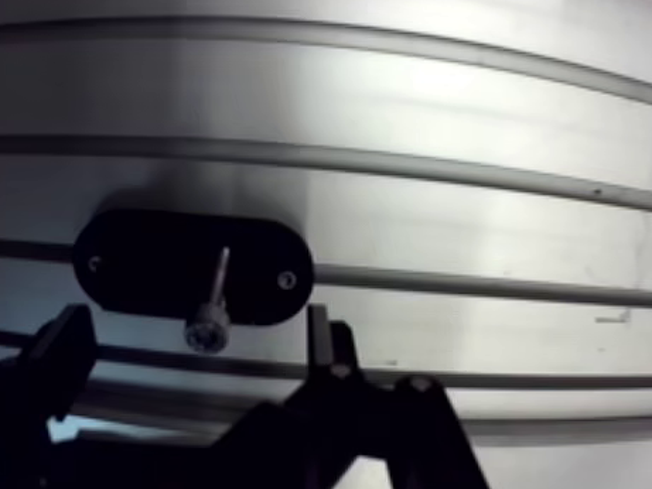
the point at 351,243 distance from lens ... 22.8cm
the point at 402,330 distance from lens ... 24.3cm
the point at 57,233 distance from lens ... 22.2cm
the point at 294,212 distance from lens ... 22.4cm
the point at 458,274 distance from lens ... 23.6cm
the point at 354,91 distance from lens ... 20.8cm
